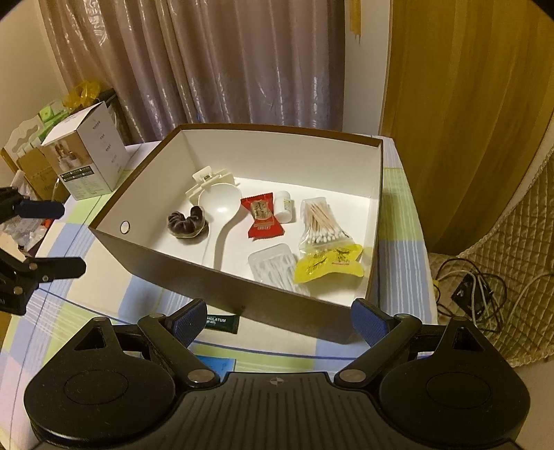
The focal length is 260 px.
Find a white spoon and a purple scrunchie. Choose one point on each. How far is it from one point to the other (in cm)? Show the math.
White spoon: pixel (222, 204), depth ≈ 40.2 cm
Purple scrunchie: pixel (189, 223), depth ≈ 37.1 cm
Gap across the image ≈ 5.4 cm
Depth gap = 40.2 - 37.1 = 3.1 cm
Distance = sqrt(gap across the image^2 + depth gap^2) = sqrt(5.4^2 + 3.1^2) = 6.2 cm
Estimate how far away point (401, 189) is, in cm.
41.5
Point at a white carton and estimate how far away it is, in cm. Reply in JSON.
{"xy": [87, 156], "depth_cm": 40.8}
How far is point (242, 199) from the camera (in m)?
0.390
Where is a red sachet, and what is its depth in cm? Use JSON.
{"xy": [265, 216], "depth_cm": 37.2}
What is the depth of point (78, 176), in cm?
44.1
